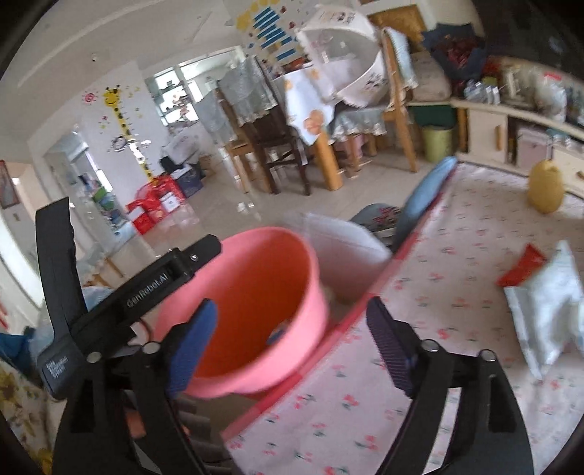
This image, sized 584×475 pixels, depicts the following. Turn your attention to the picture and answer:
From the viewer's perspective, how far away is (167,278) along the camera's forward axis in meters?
0.103

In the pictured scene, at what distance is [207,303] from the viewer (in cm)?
10.0

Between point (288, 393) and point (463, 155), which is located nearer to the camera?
point (288, 393)

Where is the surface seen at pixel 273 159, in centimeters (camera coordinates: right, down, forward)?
(-14.1, -57.2, 148.4)

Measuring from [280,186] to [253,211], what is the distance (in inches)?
12.75

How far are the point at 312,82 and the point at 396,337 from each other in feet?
4.102

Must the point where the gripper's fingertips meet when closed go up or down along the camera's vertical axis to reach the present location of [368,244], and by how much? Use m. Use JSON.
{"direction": "up", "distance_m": 0.033}

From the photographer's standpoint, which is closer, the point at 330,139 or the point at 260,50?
the point at 330,139

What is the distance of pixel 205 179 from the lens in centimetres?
309.1

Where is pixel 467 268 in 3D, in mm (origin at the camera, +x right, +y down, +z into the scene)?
(193, 29, 195)

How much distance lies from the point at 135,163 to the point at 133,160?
0.054 meters

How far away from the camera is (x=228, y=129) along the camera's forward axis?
4.448 feet

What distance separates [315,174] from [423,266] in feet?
5.064

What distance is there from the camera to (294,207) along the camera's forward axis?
1410mm

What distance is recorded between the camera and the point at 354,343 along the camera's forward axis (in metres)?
0.191

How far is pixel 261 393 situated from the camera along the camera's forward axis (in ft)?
0.606

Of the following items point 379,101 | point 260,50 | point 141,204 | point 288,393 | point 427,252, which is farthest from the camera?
point 141,204

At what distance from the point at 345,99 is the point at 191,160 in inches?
98.19

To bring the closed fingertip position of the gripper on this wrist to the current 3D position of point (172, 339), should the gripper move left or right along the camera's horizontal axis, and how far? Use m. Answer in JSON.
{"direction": "left", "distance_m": 0.049}

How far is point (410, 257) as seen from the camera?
0.242 meters

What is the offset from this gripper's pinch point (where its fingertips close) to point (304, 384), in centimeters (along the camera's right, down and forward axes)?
(0.9, 9.3, 4.6)

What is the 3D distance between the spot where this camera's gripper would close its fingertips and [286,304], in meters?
0.199

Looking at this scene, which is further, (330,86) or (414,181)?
(414,181)

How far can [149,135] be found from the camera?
2.354 meters

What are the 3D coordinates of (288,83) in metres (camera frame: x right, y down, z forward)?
(-0.027, -0.829, 0.968)

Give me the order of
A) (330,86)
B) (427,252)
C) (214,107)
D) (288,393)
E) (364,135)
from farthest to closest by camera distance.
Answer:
(364,135) > (214,107) > (330,86) > (427,252) > (288,393)

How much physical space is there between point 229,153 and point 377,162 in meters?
1.179
